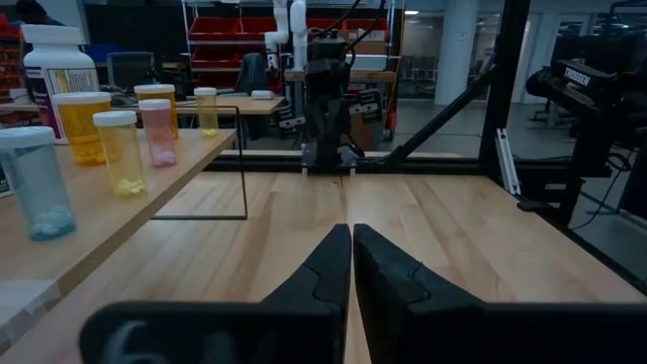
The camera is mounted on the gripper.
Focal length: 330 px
Q: Is the yellow vial near (113,121) left or right of the gripper, and by how much? (Unit: cm)
A: left by 15.8 centimetres
Q: How far sideways must you move the gripper to be aligned with the pink vial near (156,107)? (Unit: cm)
A: left by 16.5 centimetres
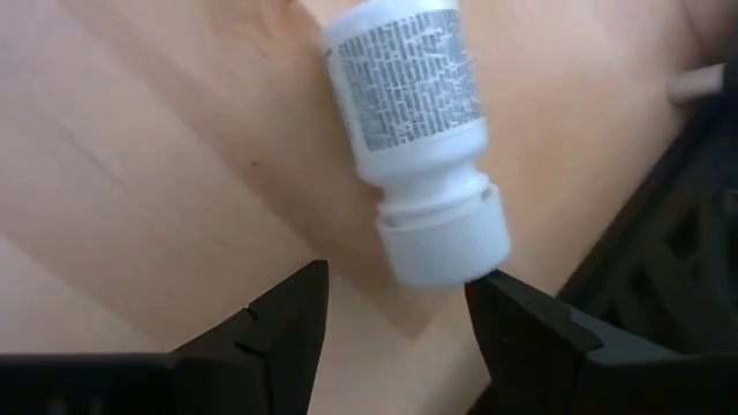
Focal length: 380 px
Q: Is the white cap near (446,253) left or right of the gripper, and by how much? (Unit: cm)
A: right by 0.8 centimetres
Q: How far sideways must you move the gripper to be aligned with the small white bottle near (398,63)? (Unit: cm)
A: left by 0.4 centimetres
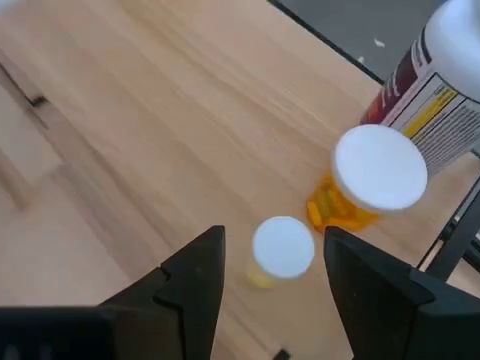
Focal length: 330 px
Q: Is the white cap near (380,169) left or right of the gripper, and by how much? (Unit: cm)
A: right by 5.2 centimetres
